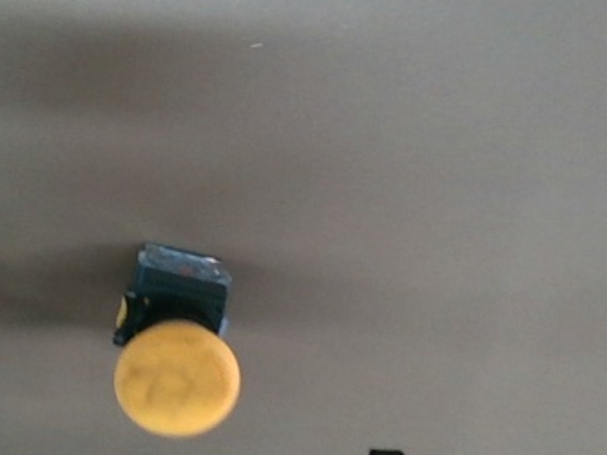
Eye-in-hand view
### Depth to the button, please. (Unit: cm) Reply in plain English.
21.3 centimetres.

### Guess how far point (365, 124) is from the lens. (Unit: cm) Reply in plain English.
Estimated at 27.7 centimetres.

